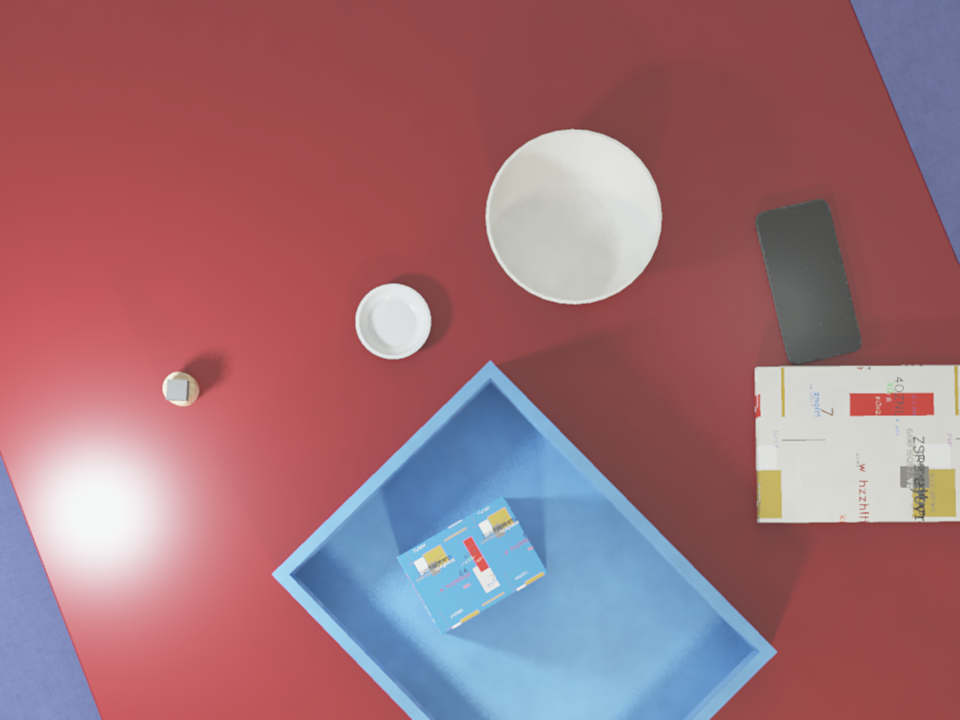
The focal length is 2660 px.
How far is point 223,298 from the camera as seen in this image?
2706 millimetres

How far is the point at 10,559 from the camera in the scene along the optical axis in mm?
3401

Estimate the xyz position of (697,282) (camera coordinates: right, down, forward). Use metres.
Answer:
(0.221, -0.079, 2.703)

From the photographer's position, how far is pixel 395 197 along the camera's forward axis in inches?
106.81

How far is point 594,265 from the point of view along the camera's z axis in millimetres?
2698

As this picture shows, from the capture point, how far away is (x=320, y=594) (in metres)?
2.678

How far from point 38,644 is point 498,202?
1.059 metres

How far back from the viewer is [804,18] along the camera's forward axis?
2724mm

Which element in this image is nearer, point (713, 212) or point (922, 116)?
point (713, 212)

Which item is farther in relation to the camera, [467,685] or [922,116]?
[922,116]

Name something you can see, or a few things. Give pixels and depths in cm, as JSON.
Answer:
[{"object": "bowl", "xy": [573, 216], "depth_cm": 270.5}, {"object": "block", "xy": [177, 390], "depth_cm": 264.3}]

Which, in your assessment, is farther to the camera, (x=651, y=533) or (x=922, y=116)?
(x=922, y=116)

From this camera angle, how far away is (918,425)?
266.4 centimetres

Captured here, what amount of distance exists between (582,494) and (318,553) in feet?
0.895

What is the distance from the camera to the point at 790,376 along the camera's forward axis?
2669 millimetres

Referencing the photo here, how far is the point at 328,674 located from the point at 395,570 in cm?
12.4

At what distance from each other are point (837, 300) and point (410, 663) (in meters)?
0.566

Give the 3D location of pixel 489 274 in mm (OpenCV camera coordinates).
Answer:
(10, -87, 2706)
